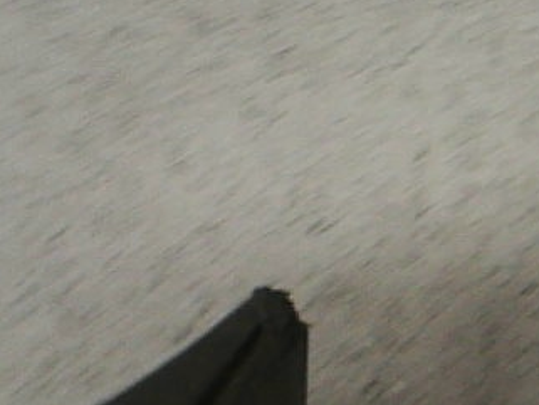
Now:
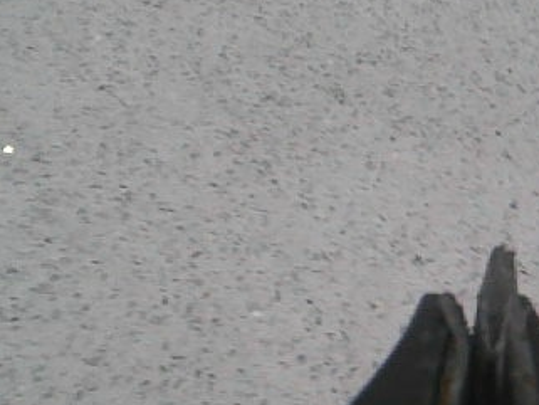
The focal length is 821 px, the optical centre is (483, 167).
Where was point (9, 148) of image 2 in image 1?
out of view
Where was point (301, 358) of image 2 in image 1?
hidden
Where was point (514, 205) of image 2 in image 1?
[420, 157]
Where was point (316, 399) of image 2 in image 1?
out of view
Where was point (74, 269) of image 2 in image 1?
out of view
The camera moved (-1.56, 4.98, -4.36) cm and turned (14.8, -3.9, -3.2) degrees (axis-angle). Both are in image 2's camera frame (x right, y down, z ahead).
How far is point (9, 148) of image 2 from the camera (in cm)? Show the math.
Match in image 1: out of view, so can't triangulate
Depth ≈ 32.1 cm
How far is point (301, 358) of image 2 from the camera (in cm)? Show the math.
Match in image 1: hidden, so can't triangulate
Depth ≈ 26.9 cm
